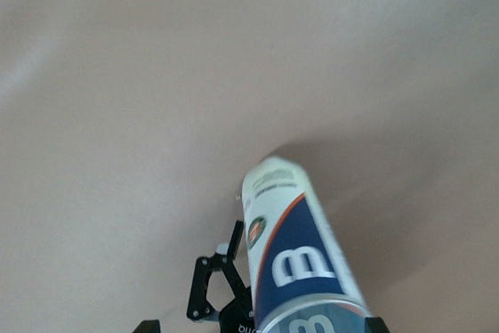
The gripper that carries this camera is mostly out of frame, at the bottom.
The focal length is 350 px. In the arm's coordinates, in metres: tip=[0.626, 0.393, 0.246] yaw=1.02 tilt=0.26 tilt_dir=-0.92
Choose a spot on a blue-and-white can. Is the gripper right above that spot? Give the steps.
Blue-and-white can: at (309, 306)
Where the gripper would land: (265, 316)
Offset right in the image: about 0.020 m
Offset up in the image: about -0.003 m
Image right, in the arm's axes = (cos(yaw), sin(yaw)) = (cos(1.02), sin(1.02)) = (0.523, 0.852)
Image up, in the arm's axes = (-sin(yaw), cos(yaw)) = (-0.852, 0.523)
Move = offset right * image right + offset up * image up = 0.020 * (0.523, 0.852) + (-0.003) * (-0.852, 0.523) = (0.013, 0.015) m
Target = tip + move = (0.626, 0.393) + (0.013, 0.015) = (0.639, 0.408) m
Length of the move = sqrt(0.013^2 + 0.015^2) = 0.01985 m
Lined up (within 0.02 m)? 0.01985 < 0.02, so yes
